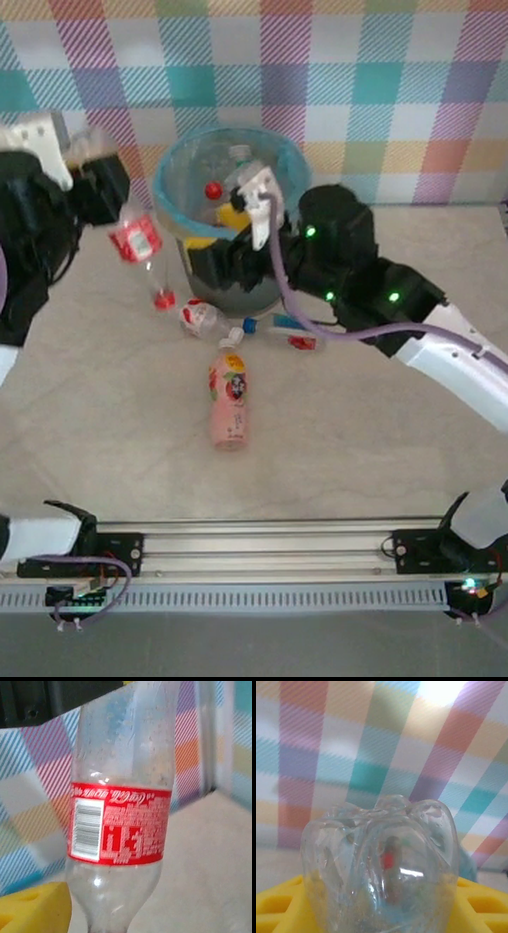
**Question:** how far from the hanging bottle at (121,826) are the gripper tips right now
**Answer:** 69 mm

